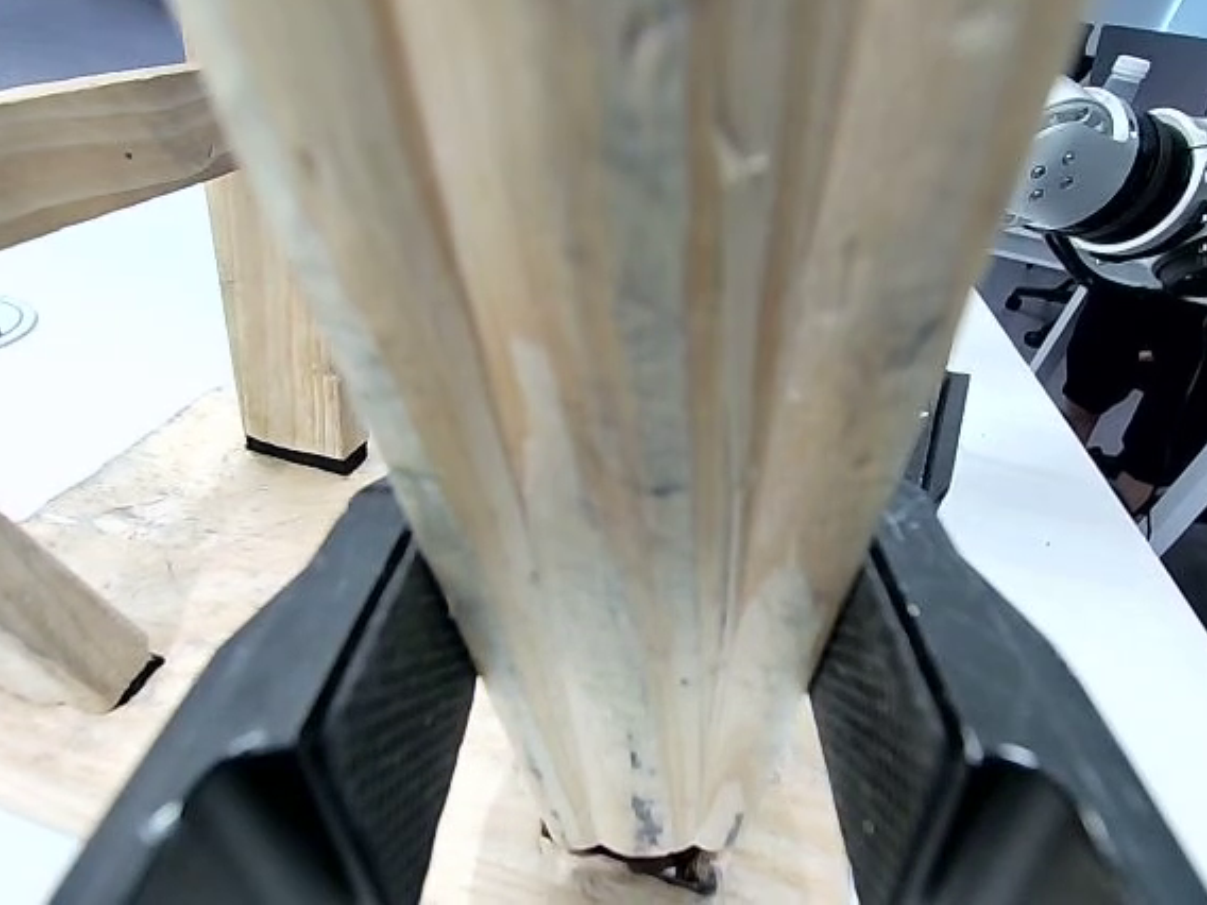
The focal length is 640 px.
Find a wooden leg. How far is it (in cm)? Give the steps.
Position in the image: (292, 400)
Edges: (210, 220), (320, 469)
Span in pixels = √((320 − 210)² + (469 − 220)²) = 272 px
Actual span ≈ 9.3 cm
Depth = focal length × actual span ÷ span in pixels = 640 × 9.3 ÷ 272 = 21.9 cm
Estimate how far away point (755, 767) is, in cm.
9.1
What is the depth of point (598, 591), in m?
0.061
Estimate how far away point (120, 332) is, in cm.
29.6
